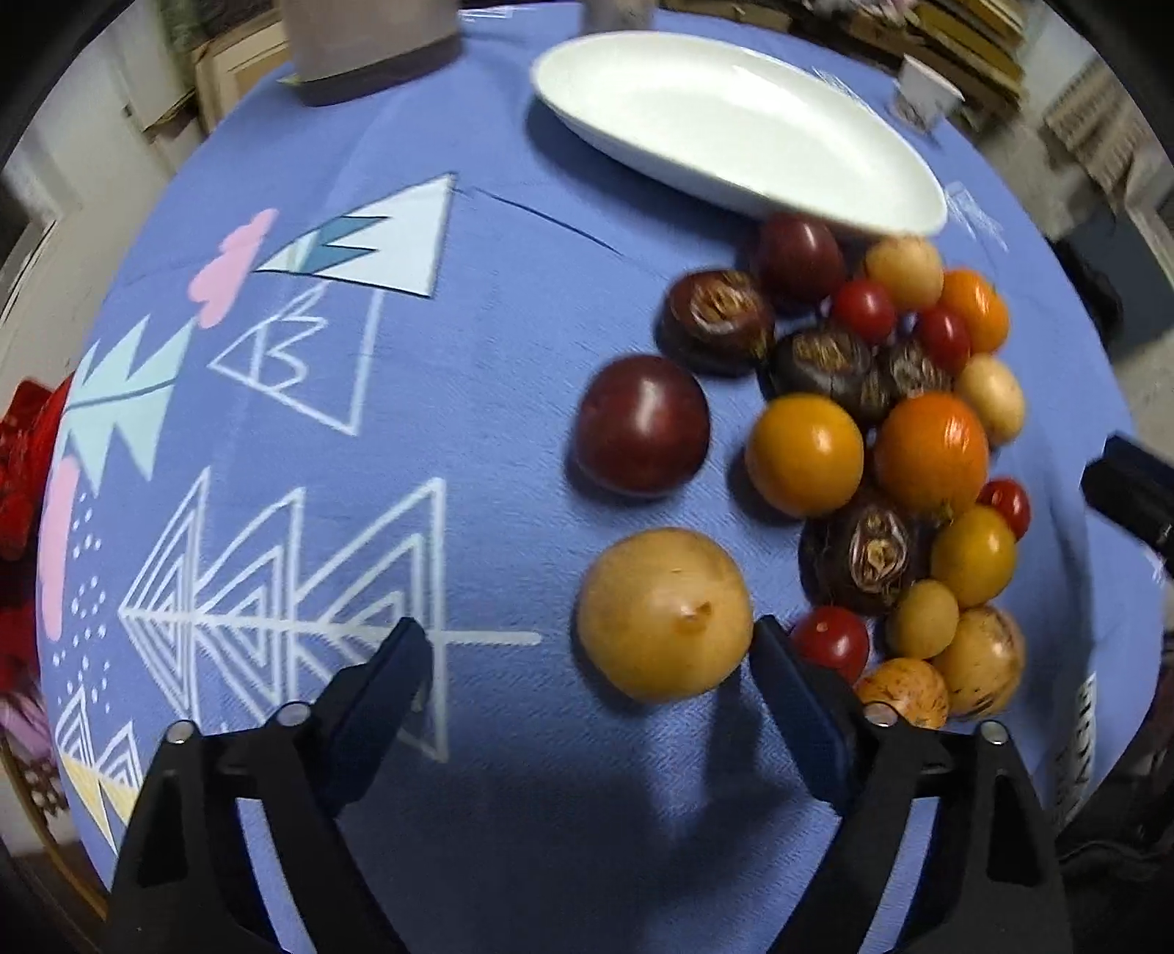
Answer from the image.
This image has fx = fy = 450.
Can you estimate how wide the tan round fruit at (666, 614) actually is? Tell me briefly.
42 millimeters wide.
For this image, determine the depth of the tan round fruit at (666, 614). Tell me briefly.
That's 96 millimeters.
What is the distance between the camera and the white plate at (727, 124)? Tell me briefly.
The camera is 197 millimeters from the white plate at (727, 124).
